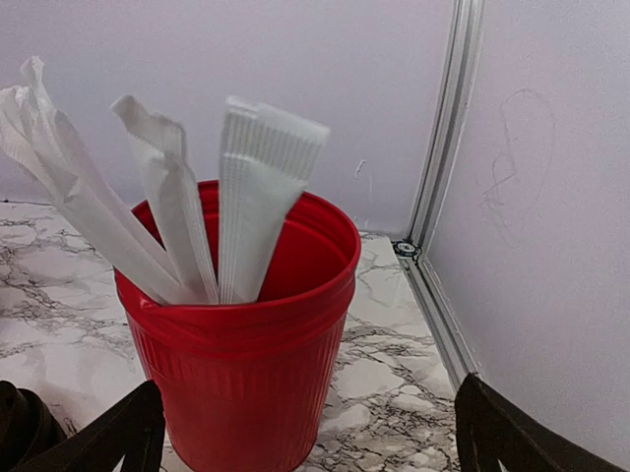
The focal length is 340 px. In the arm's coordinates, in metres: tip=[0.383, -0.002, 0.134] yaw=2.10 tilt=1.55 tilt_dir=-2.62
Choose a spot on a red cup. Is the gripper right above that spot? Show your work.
Red cup: at (241, 354)
Where the gripper would land: below the image
Error right in the image ~ -0.023 m
Error up in the image ~ 0.014 m
Image right, in the arm's axes = (cos(yaw), sin(yaw)) = (cos(2.10), sin(2.10)) = (-0.505, 0.863)
Image up, in the arm's axes = (-sin(yaw), cos(yaw)) = (-0.863, -0.505)
Move = error right * image right + error up * image up = -0.023 * (-0.505, 0.863) + 0.014 * (-0.863, -0.505) = (0.000, -0.027) m
Goal = tip + move = (0.383, -0.002) + (0.000, -0.027) = (0.383, -0.029) m
Length of the move = sqrt(0.000**2 + (-0.027)**2) = 0.027 m
Lined up (within 0.02 m)? 0.027 >= 0.02, so no
